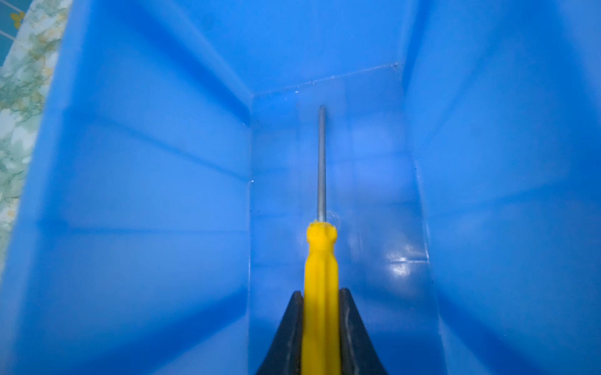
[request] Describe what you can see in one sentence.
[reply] My dark gripper fingers are on either side of the yellow handle of a screwdriver inside a blue plastic bin, with a bit of floral-patterned surface visible at the upper left.
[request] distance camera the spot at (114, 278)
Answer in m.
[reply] 0.078 m
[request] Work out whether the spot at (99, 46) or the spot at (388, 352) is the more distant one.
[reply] the spot at (388, 352)
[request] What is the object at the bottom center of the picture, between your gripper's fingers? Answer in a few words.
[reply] A yellow-handled screwdriver
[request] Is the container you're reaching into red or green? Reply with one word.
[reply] Blue
